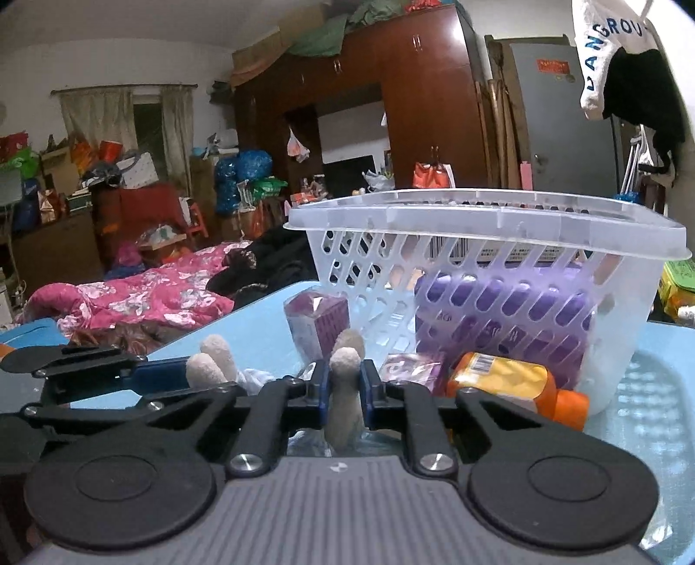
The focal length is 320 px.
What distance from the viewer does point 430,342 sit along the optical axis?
22.0 centimetres

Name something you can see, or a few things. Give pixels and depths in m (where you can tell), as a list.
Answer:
- purple packet [408, 370]: 0.204 m
- small purple carton [319, 324]: 0.236 m
- purple pack [504, 313]: 0.173 m
- orange-yellow bottle [517, 387]: 0.141 m
- clear plastic basket [478, 217]

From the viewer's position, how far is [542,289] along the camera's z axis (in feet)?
0.499

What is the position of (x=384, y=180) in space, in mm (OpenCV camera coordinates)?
(347, -959, 2711)

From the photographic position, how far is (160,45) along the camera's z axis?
2.591 m

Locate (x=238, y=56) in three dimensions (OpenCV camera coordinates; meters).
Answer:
(-1.254, -2.765, 2.956)

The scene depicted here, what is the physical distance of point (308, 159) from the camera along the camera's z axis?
10.697ft

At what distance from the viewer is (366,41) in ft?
7.084

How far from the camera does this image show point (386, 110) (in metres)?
2.348

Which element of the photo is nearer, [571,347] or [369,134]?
[571,347]

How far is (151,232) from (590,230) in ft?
10.240

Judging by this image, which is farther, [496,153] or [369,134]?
[369,134]

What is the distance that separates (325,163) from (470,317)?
3.521m

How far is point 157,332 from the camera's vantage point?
2.956 feet

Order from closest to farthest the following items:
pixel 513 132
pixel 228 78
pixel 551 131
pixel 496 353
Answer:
pixel 496 353
pixel 551 131
pixel 513 132
pixel 228 78

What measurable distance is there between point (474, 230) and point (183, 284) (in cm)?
147.2

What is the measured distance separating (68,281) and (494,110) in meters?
3.802

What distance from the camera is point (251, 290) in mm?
1192
